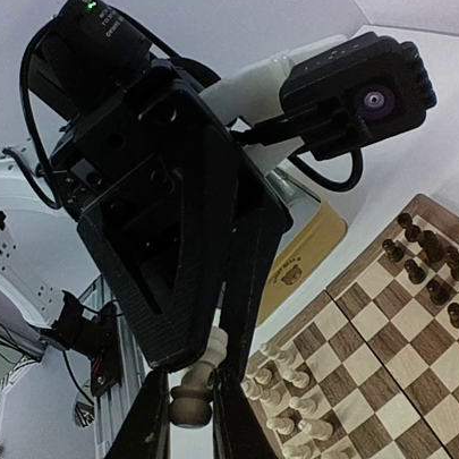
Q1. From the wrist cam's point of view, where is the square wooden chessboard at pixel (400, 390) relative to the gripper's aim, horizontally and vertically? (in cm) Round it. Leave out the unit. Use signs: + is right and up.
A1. 17, -17

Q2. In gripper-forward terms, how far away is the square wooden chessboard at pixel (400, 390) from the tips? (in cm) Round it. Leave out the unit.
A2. 9

